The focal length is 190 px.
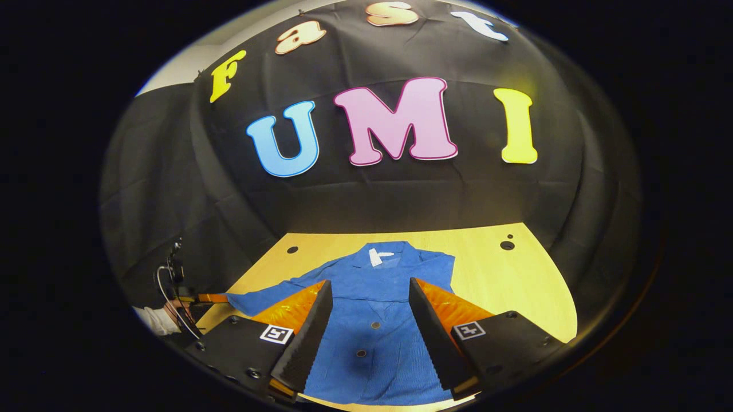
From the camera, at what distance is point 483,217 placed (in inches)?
24.61

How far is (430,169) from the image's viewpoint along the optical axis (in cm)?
57.2

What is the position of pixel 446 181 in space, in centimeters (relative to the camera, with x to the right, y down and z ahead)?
(27.1, -11.4, 58.2)

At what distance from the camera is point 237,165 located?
716mm

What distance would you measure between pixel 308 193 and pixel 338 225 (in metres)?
0.207

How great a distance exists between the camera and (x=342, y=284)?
1.600 feet

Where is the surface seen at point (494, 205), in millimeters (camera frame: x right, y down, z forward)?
(485, -21, 584)

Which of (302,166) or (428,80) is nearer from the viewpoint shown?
(428,80)

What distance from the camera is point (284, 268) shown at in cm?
63.9

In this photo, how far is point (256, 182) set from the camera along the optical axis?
75.7 cm

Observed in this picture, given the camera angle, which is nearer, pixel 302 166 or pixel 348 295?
pixel 348 295

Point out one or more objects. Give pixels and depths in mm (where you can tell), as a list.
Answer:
- counter (503,275): 392 mm
- pale sleeve (157,319)

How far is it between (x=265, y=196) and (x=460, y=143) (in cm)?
86.7

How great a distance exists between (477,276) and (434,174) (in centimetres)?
39.5

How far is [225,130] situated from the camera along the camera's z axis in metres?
0.610

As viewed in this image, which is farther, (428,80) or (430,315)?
(428,80)

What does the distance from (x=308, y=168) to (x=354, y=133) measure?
240 mm

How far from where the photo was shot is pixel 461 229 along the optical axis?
0.681 metres
